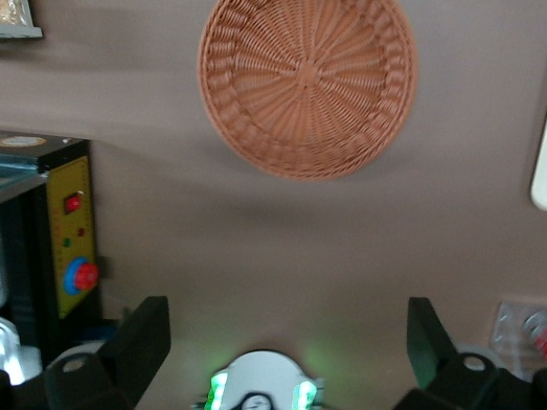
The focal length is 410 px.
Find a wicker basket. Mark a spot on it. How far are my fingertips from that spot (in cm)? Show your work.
Where the fingertips would meet: pixel (291, 303), depth ≈ 16.3 cm
Wicker basket: pixel (309, 53), depth ≈ 57.9 cm
Ahead = object depth − fingertip depth = 57.9 − 16.3 = 41.6 cm
Right of the fingertips ≈ -0.6 cm
Down from the fingertips ≈ -22.4 cm
Straight-line distance = √(ahead² + right² + down²) = √(41.6² + (-0.6)² + (-22.4)²) = 47.3 cm
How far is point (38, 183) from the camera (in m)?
0.52
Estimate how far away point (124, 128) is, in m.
0.63
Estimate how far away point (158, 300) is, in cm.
14.3
